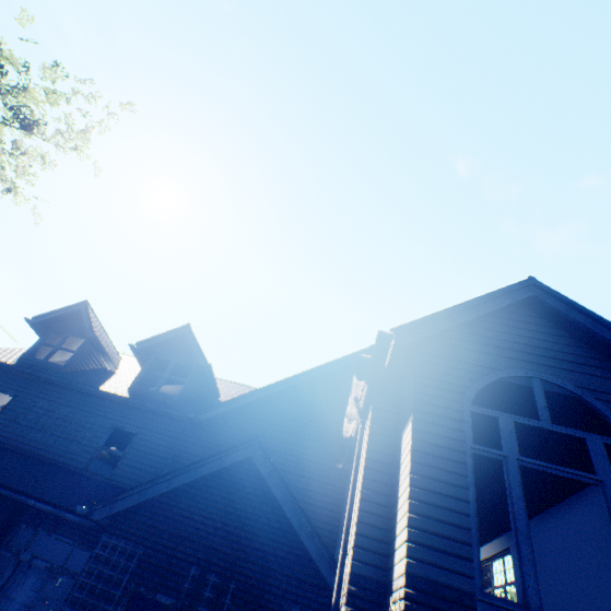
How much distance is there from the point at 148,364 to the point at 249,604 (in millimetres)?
9198

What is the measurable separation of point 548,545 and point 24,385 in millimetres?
17039

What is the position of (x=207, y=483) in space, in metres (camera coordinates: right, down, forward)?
(-2.33, 4.20, 8.28)

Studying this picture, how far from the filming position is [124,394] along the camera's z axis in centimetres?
1236

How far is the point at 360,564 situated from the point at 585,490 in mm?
6123

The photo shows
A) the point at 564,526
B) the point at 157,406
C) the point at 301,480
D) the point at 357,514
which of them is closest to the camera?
the point at 357,514

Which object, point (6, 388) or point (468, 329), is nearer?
point (468, 329)

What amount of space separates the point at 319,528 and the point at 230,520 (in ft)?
10.8

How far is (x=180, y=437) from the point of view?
37.2 feet

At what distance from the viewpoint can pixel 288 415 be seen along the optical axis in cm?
1216

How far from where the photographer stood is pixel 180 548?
7407 mm

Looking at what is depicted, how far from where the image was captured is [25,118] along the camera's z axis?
50.2 ft

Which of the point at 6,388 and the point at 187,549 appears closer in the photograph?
the point at 187,549

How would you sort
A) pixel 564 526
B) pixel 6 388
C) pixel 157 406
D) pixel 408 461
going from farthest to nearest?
pixel 6 388
pixel 157 406
pixel 564 526
pixel 408 461

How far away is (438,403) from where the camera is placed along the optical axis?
585 centimetres

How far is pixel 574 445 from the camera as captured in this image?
7107mm

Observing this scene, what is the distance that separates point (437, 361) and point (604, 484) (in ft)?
8.78

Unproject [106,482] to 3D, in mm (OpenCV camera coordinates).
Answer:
(-5989, 5325, 10457)

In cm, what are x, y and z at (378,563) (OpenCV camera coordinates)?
(107, 380, 531)

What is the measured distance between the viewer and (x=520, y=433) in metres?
7.28

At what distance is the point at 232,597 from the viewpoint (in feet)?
22.7

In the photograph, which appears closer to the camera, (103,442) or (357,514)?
(357,514)

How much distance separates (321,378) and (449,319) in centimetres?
750
